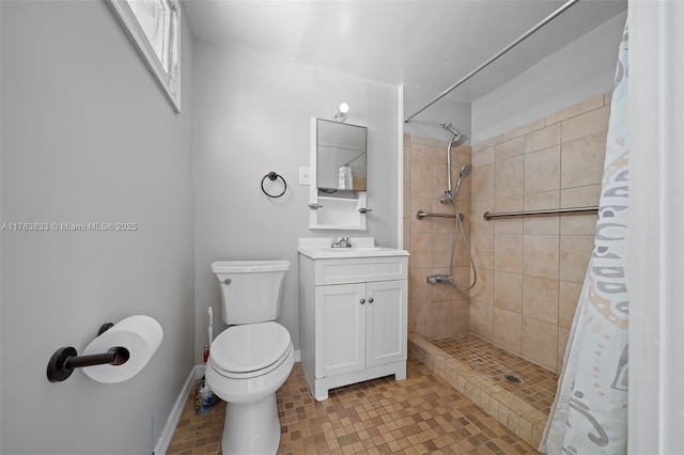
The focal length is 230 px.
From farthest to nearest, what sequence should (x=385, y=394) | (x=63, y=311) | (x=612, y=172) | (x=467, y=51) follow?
(x=467, y=51), (x=385, y=394), (x=612, y=172), (x=63, y=311)

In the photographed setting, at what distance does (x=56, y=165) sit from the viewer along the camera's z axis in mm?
505

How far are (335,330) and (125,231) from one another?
1072mm

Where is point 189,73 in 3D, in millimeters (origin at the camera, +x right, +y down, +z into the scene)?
(-945, -958, 1449)

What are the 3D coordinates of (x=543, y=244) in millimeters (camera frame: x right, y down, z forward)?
(1415, 116, 1641)

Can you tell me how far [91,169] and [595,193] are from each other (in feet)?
7.59

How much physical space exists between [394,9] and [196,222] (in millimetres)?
1748

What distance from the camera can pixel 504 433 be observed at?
44.1 inches

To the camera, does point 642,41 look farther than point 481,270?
No

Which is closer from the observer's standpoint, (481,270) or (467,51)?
(467,51)

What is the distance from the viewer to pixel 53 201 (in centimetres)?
50

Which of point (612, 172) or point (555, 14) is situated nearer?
point (612, 172)

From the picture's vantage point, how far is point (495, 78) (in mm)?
1894

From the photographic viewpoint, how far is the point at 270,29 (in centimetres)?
147

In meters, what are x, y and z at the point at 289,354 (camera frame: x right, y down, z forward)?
(-0.24, 0.58, 1.07)

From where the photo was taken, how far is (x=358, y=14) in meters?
1.36

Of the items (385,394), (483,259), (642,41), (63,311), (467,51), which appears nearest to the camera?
(642,41)

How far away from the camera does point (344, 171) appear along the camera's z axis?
1820mm

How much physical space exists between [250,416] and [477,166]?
2.37 m

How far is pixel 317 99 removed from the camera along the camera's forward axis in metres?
1.78

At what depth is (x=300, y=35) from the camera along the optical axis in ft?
4.96

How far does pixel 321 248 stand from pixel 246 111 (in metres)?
1.09

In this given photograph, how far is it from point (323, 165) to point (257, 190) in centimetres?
52
